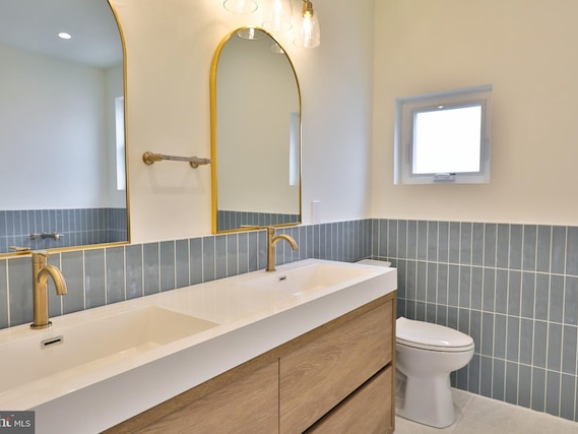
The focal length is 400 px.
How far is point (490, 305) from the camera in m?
2.41

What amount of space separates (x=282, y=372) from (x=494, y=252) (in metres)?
1.71

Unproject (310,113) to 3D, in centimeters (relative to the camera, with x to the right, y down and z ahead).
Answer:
(12, -59, 224)

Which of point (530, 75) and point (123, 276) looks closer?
point (123, 276)

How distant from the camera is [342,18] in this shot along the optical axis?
2437mm

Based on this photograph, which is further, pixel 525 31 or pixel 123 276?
pixel 525 31

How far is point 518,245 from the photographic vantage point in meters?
2.30

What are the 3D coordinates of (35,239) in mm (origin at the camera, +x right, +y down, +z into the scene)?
(-742, 65, 1158)

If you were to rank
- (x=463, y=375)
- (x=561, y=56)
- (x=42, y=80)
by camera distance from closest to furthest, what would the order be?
(x=42, y=80)
(x=561, y=56)
(x=463, y=375)

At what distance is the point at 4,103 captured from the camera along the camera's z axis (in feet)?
3.63

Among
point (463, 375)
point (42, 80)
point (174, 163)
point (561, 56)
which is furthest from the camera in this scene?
point (463, 375)

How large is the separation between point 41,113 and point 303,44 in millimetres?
1225

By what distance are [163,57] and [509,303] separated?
226 centimetres

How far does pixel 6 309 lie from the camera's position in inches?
42.9

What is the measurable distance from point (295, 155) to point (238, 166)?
1.46 ft

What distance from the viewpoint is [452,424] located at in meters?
2.18

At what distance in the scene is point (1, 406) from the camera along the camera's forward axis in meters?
0.70

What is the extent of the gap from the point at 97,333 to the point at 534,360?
91.7 inches

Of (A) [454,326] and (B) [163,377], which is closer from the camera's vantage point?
(B) [163,377]

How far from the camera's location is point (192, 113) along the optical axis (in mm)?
1580

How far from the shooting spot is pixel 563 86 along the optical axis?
6.99 ft

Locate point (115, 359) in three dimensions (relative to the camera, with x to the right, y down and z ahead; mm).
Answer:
(-507, 415, 1158)

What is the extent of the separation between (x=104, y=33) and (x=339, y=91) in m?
1.49
